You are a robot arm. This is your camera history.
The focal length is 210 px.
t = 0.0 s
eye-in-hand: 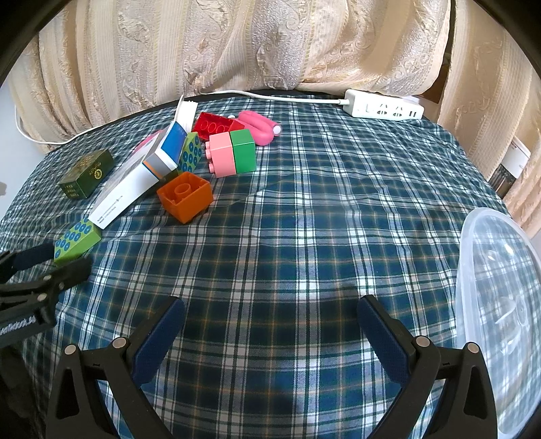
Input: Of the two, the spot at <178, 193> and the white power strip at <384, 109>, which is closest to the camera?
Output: spot at <178, 193>
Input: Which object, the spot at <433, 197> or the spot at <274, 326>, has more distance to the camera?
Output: spot at <433, 197>
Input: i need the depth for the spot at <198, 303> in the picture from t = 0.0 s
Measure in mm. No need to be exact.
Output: 115
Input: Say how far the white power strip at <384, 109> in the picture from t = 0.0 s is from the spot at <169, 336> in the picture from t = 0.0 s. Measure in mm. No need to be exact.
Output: 413
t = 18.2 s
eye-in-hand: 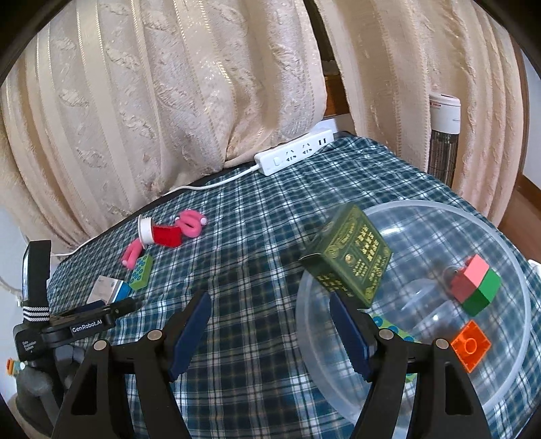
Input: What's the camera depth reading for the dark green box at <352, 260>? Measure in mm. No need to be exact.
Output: 147
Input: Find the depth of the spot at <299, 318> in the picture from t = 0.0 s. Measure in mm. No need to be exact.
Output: 111
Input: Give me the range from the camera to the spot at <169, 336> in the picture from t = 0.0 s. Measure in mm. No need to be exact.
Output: 85
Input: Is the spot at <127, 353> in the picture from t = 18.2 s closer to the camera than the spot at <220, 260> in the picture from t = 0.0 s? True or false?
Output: True.
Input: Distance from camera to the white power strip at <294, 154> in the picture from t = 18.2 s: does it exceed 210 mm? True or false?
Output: True.
